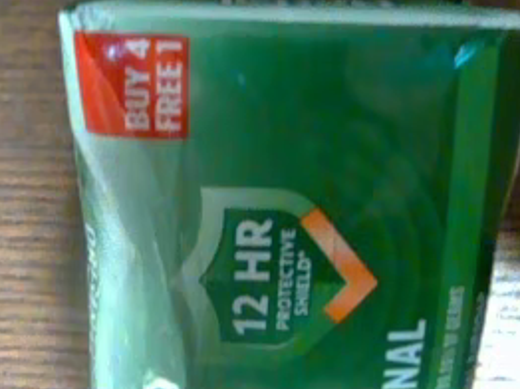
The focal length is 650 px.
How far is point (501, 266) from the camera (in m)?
0.11
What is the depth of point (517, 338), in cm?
11.1
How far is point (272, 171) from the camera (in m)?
0.07
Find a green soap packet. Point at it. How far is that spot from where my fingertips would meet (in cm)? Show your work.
Where the fingertips would meet: at (238, 343), depth ≈ 9.5 cm
Green soap packet: at (300, 128), depth ≈ 7.0 cm
Forward = object depth − fingertip depth = 7.0 − 9.5 = -2.5 cm
Right of the fingertips ≈ 0.7 cm
Down from the fingertips ≈ -3.3 cm
Total distance = √(forward² + right² + down²) = √((-2.5)² + 0.7² + (-3.3)²) = 4.2 cm
